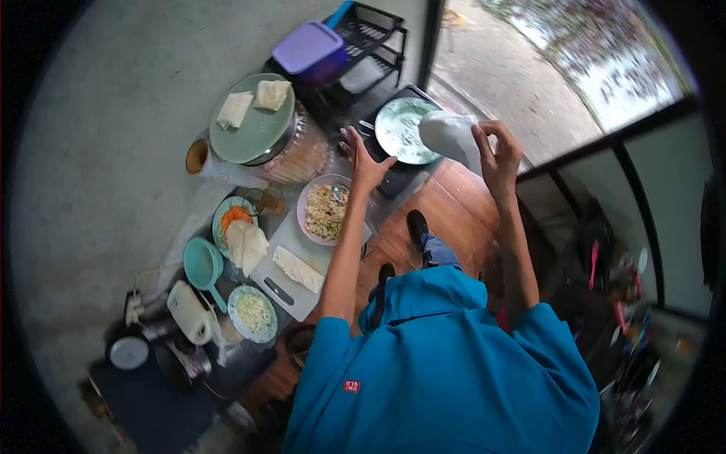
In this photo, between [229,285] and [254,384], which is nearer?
[229,285]

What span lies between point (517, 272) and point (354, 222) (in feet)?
1.016

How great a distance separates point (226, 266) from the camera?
730 millimetres

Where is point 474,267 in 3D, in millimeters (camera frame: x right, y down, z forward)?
(704, 238, 1358)

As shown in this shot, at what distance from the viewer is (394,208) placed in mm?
675

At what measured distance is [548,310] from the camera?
0.879 ft

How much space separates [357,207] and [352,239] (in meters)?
0.062

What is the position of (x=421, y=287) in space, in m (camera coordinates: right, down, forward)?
(0.139, 0.141, 0.555)

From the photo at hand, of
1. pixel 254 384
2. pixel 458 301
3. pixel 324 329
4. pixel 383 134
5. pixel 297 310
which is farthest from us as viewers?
pixel 254 384

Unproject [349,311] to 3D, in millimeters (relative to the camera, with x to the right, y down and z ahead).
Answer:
(-28, 144, 393)

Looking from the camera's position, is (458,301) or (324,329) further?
(458,301)

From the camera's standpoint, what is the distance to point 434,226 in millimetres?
1381

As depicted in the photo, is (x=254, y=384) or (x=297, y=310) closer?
(x=297, y=310)

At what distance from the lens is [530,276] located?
31.7 centimetres

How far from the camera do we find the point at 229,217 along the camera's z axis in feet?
2.387

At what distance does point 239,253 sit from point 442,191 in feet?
3.950

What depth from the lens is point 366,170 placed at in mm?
456

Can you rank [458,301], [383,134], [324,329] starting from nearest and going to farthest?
[324,329]
[458,301]
[383,134]

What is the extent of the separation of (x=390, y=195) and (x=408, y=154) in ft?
0.425

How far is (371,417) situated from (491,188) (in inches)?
13.83

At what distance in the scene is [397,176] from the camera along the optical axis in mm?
654

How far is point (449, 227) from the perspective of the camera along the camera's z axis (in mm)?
1367

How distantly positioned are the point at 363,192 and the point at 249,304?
1.930 feet
